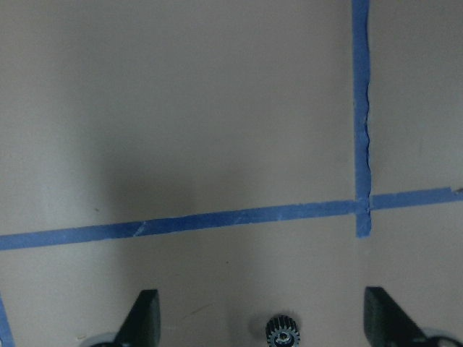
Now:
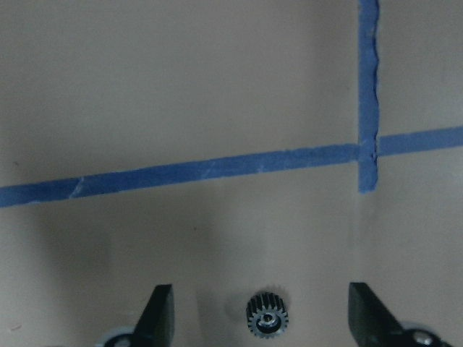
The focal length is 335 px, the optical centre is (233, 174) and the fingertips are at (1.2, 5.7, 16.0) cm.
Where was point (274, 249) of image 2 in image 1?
[289, 281]
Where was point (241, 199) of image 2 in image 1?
[264, 241]
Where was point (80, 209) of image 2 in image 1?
[141, 244]
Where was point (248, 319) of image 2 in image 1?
[267, 336]
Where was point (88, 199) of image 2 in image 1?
[148, 237]
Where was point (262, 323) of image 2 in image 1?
[279, 340]
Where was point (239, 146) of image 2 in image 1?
[263, 200]
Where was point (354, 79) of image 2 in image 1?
[351, 153]
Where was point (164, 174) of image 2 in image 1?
[205, 220]
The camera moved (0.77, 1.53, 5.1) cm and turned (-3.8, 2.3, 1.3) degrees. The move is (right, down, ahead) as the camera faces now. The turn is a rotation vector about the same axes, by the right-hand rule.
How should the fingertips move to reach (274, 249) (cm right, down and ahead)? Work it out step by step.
In image 1: (289, 281)
Lens distortion: small
With the camera's turn undone = (289, 281) rotated by (3.8, -2.3, -1.3) degrees = (276, 255)
Disparity in y = 255 - 249 = 6 px, too small to triangulate
Estimated depth ≈ 17.4 cm
Right of the camera = (x - centre x) · depth / focal length = (274 - 233) · 17.4 / 335 = 2.1 cm
Down from the camera = (y - centre y) · depth / focal length = (249 - 174) · 17.4 / 335 = 3.9 cm
From the fingertips = (right, down, depth) - fingertips = (2.1, 3.9, 17.4) - (1.2, 5.7, 16.0) = (0.9, -1.8, 1.4) cm
Between the fingers? no
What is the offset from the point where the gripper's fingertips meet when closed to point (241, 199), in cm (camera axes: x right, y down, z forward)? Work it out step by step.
In image 1: (264, 241)
Lens distortion: small
With the camera's turn undone = (264, 241) rotated by (3.8, -2.3, -1.3) degrees = (251, 217)
Disparity in y = 217 - 199 = 18 px
Pixels from centre = 217 - 174 = 43 px
Depth = (focal length · move down - pixels from centre · move ahead) / disparity = (335 · 1.53 - 43 · 5.1) / 18 = (512.55 - 219.3) / 18 = 293.25 / 18 = 16.3 cm
Right of the camera = (x - centre x) · depth / focal length = (241 - 233) · 16.3 / 335 = 0.4 cm
Down from the camera = (y - centre y) · depth / focal length = (199 - 174) · 16.3 / 335 = 1.2 cm
From the fingertips = (right, down, depth) - fingertips = (0.4, 1.2, 16.3) - (1.2, 5.7, 16.0) = (-0.8, -4.5, 0.3) cm
Between the fingers? no
